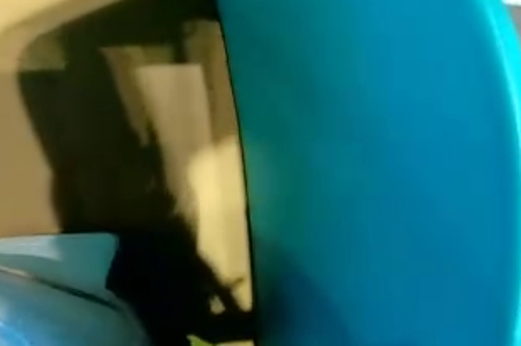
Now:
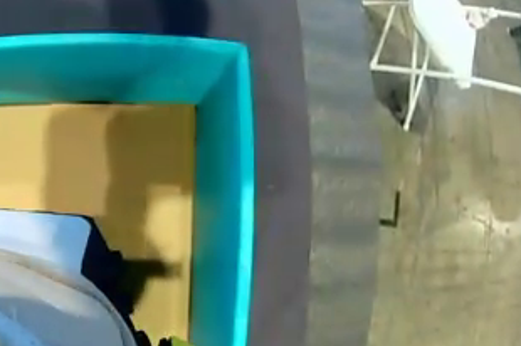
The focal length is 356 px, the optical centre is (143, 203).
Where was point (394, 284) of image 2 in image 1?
hidden
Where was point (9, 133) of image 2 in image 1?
out of view
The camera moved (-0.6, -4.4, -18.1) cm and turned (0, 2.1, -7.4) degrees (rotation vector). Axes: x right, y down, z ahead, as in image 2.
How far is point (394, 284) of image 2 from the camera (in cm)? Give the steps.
Same point in image 1: hidden, so can't triangulate
Depth by eye ≈ 118.2 cm
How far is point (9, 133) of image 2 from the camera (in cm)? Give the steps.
Same point in image 1: out of view, so can't triangulate
Depth by eye ≈ 33.7 cm
